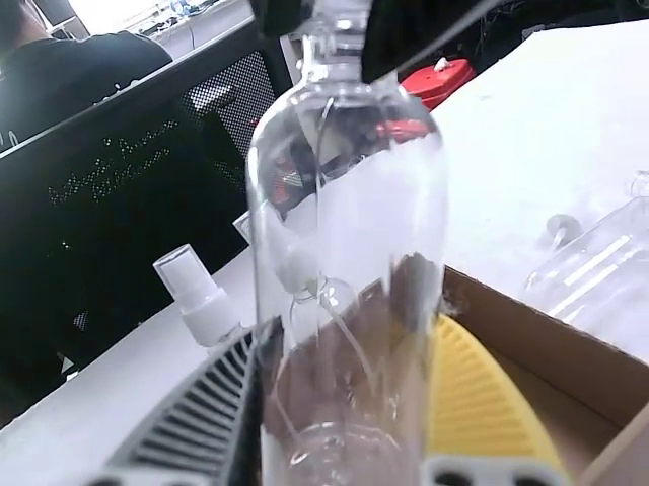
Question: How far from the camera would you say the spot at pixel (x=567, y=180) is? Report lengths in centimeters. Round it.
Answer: It's 40 cm away.

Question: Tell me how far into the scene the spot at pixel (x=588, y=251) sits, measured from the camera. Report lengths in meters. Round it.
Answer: 0.32 m.

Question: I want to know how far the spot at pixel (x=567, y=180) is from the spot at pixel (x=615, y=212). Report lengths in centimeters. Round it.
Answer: About 7 cm.

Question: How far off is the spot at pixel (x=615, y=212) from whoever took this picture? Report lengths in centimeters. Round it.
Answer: The spot at pixel (x=615, y=212) sits about 34 cm away.

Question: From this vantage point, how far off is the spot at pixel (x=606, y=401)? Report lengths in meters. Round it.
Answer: The depth is 0.21 m.

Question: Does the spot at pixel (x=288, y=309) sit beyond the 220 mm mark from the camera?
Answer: No.

